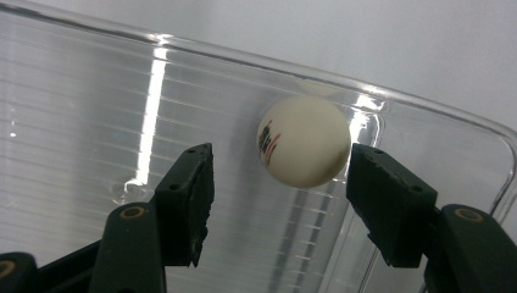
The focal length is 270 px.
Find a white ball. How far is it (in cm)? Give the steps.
Position in the image: (304, 143)
Edge pixels: (292, 185), (314, 96)
Size in pixels = √((314 - 292)² + (185 - 96)²) = 92 px
Real size ≈ 3.8 cm
Distance from the camera = focal length · real size / size in pixels = 270 · 3.8 / 92 = 11.2 cm
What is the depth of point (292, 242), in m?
0.165
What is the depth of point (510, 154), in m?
0.148
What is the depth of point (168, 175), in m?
0.080
